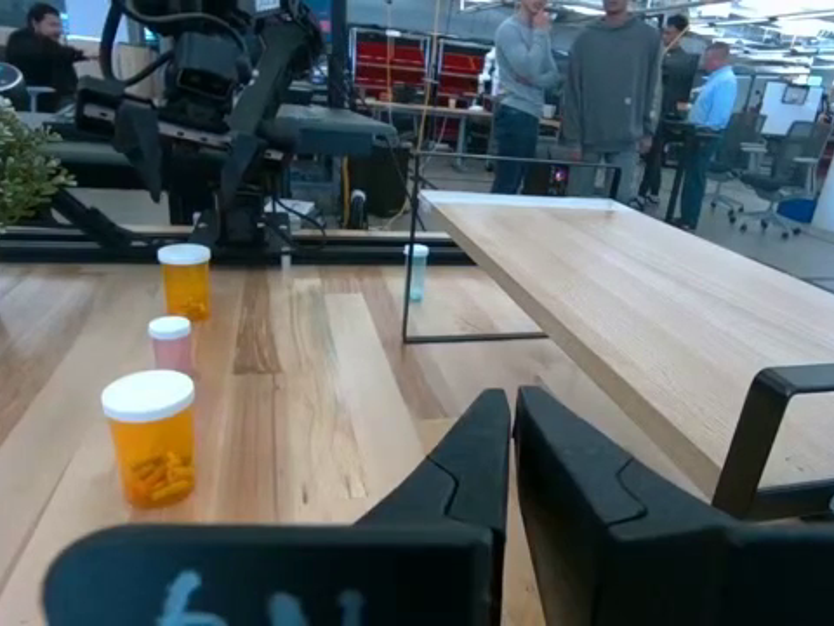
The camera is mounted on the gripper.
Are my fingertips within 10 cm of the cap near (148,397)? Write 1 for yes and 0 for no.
0
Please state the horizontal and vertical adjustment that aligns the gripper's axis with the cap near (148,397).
left by 17.5 cm, down by 9.0 cm
